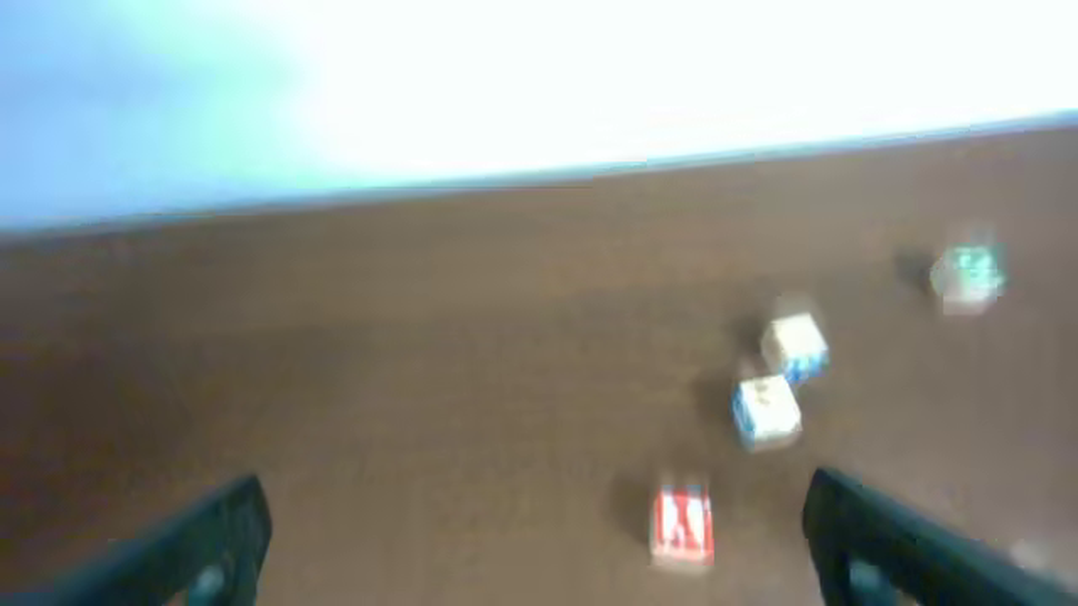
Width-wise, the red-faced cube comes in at 0.03 m.
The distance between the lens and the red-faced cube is 0.31 m.
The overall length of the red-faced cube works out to 0.05 m.
